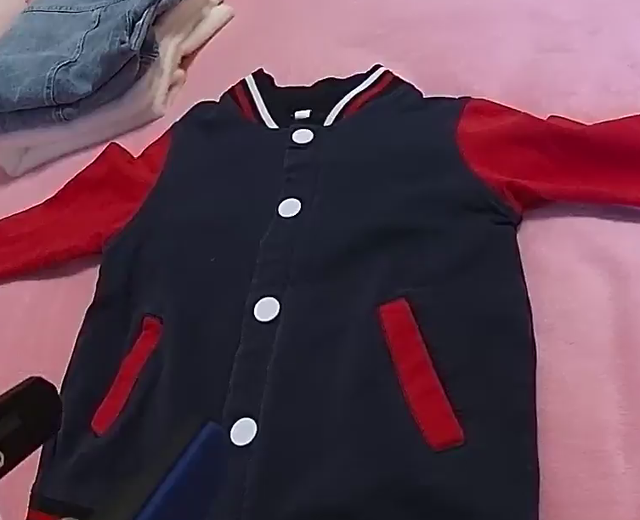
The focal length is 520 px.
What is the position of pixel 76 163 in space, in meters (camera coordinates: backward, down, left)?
(-0.526, -0.104, 0.276)

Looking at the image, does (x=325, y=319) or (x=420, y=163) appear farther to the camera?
(x=420, y=163)

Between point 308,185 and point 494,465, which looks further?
point 308,185

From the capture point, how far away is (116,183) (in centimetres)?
43.9

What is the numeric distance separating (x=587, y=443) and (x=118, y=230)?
361 mm

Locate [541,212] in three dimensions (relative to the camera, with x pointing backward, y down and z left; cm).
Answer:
(-30.3, -3.0, -13.8)

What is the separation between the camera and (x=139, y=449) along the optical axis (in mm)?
282

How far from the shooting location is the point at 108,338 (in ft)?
1.111

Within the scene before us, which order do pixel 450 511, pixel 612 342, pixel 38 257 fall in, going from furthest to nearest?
pixel 38 257, pixel 612 342, pixel 450 511

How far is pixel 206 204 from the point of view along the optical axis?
1.280ft

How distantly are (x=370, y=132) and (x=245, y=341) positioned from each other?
0.605 feet

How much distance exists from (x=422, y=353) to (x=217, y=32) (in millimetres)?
525

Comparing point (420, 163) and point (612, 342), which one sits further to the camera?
point (420, 163)

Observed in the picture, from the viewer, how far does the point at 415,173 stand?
1.121 ft

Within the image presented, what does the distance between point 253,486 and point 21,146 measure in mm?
506

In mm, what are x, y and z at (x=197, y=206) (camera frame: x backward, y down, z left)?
(-391, -41, 95)

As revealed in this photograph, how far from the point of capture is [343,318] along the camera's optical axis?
28.9 cm

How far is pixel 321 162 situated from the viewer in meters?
0.382

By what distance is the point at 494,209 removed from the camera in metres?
0.304

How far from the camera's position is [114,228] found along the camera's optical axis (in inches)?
15.89

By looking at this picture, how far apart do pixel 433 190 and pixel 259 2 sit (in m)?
0.456

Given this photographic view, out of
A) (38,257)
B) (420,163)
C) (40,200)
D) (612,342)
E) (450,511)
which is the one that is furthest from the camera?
(40,200)

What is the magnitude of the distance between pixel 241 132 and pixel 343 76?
11.0cm
